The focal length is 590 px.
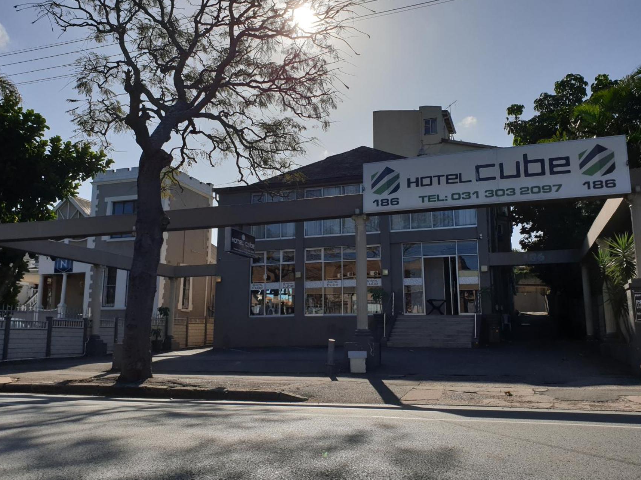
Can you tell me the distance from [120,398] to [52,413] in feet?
11.8

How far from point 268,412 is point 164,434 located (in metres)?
2.39

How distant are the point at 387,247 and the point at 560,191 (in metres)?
14.3

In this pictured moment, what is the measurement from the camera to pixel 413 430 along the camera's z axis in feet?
21.0

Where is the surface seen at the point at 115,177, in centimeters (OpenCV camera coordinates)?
(-1187, -365, 3364)

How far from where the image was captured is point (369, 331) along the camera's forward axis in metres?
14.5

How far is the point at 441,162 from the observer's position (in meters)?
14.3

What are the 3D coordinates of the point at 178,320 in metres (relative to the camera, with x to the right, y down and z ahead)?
(-6.99, 3.98, 28.80)

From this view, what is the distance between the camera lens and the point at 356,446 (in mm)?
5450

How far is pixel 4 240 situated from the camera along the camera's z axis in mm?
18342

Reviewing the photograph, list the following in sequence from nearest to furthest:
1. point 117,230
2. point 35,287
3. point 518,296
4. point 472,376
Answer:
point 472,376 → point 117,230 → point 35,287 → point 518,296

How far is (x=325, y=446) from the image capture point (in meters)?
5.44

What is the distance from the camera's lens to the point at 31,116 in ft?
69.9

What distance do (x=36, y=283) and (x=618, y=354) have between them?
126 ft

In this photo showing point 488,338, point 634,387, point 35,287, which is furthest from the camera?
point 35,287

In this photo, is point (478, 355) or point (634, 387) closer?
point (634, 387)

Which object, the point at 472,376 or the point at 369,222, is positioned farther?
the point at 369,222

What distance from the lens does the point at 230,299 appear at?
29432 mm

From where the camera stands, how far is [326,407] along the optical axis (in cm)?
963

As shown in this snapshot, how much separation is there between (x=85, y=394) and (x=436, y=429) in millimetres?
8585

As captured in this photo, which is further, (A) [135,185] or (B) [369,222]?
(A) [135,185]

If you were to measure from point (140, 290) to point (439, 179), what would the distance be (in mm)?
7581

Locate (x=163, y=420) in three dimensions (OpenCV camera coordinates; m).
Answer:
(-1.86, 2.14, 6.97)
